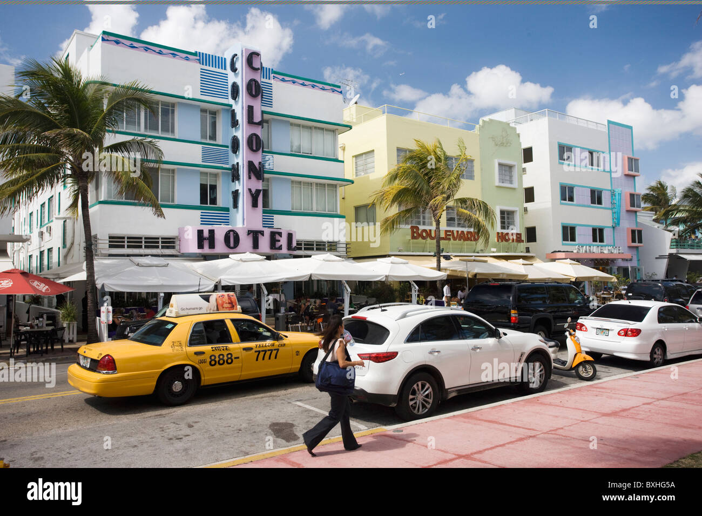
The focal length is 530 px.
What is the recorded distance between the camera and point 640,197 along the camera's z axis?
147ft

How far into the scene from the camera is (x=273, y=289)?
2433cm

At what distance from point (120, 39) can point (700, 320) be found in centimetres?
2217

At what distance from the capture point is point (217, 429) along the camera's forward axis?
717 centimetres

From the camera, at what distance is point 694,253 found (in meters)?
46.1

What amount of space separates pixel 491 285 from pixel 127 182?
10768 mm

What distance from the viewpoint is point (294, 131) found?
26172mm

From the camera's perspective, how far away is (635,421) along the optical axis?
7027 millimetres

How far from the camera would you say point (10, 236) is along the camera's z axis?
21.2 meters

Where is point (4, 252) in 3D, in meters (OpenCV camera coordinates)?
(-15.32, -0.23, 23.52)

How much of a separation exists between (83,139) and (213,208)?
8.67m

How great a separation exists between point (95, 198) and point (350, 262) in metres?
11.0

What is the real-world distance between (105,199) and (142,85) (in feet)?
16.6

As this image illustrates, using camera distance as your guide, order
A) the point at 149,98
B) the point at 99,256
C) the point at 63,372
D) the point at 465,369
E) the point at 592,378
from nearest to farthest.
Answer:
the point at 465,369, the point at 592,378, the point at 63,372, the point at 149,98, the point at 99,256

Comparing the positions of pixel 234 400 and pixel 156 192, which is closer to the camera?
pixel 234 400

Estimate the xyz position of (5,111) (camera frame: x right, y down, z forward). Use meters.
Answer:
(-9.42, -3.98, 14.51)

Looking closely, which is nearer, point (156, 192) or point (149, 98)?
point (149, 98)

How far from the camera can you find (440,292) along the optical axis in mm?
25141

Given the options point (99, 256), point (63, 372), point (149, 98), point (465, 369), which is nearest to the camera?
point (465, 369)

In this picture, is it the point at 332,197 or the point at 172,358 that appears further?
the point at 332,197

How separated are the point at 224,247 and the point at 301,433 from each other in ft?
52.9

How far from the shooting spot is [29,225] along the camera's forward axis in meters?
34.5

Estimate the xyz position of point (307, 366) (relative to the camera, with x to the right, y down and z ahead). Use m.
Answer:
(-0.84, 2.08, 10.24)
